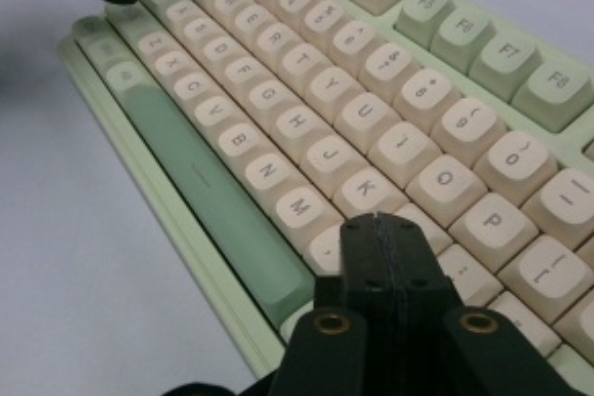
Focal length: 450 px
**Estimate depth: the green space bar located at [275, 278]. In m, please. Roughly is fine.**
0.13

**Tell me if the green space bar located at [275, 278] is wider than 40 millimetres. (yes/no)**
no

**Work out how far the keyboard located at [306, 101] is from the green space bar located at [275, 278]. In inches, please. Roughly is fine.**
3

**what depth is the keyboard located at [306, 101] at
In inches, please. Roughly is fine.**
7

